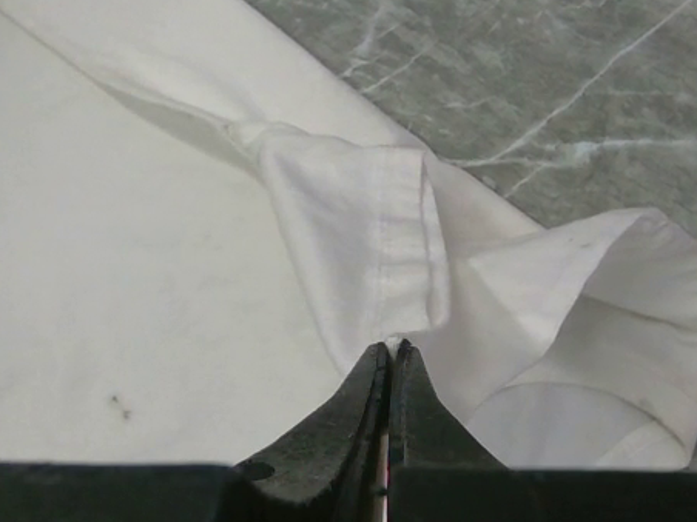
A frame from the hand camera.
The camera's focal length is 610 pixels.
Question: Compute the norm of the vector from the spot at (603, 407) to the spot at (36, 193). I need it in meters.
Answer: Around 0.347 m.

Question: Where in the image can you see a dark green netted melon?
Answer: Dark green netted melon not visible.

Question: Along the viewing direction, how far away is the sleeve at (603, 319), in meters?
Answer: Around 0.307 m.

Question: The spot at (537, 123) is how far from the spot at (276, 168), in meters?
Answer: Around 0.165 m.

